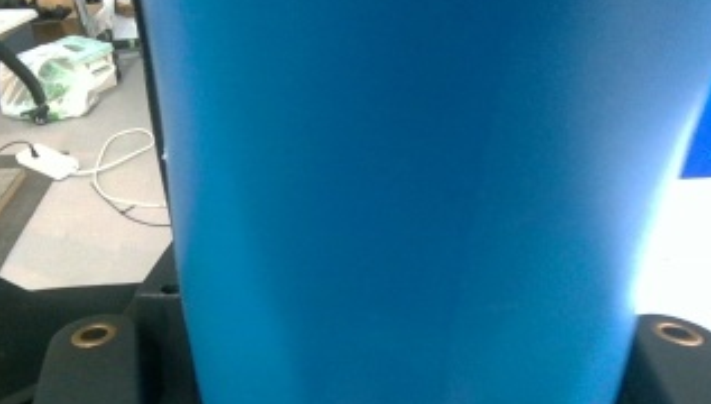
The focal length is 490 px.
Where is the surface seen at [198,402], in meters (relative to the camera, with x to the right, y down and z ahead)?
(-0.025, 0.032, 0.075)

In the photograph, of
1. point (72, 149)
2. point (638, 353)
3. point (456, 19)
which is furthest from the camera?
point (72, 149)

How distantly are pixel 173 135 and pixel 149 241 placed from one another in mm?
1732

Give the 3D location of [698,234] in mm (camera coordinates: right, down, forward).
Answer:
(239, 23, 362)

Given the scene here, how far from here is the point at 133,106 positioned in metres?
2.632

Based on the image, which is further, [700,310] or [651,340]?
[700,310]

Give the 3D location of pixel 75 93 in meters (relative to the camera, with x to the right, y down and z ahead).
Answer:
(-1.747, -0.681, 2.901)

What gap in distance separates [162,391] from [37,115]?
10.752 feet

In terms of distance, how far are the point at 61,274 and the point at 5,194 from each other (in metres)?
0.629

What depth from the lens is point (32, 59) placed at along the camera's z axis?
2.912 m

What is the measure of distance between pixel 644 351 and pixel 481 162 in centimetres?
5.0

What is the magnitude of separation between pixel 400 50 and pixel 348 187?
0.042 ft

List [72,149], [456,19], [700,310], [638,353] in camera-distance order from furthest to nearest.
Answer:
1. [72,149]
2. [700,310]
3. [638,353]
4. [456,19]

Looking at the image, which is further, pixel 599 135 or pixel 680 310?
pixel 680 310

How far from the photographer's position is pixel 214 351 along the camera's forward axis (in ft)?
0.202

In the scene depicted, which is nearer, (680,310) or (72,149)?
(680,310)

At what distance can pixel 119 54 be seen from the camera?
3.395m

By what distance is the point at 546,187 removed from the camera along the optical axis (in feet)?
0.150

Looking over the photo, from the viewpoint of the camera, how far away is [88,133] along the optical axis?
2.376 m

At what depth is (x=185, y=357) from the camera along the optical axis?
0.252ft

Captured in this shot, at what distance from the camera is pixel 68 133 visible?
238.7 cm

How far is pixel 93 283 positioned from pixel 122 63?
2.282 m

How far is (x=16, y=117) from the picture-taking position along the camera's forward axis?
2.603 metres
